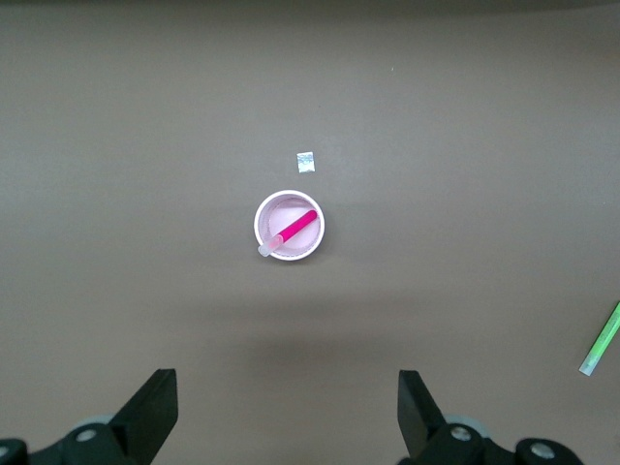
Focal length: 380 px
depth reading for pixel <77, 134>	57.0 cm.
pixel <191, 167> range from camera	57.2 cm.
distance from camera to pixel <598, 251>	57.8 cm.
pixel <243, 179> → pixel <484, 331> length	44.3 cm.
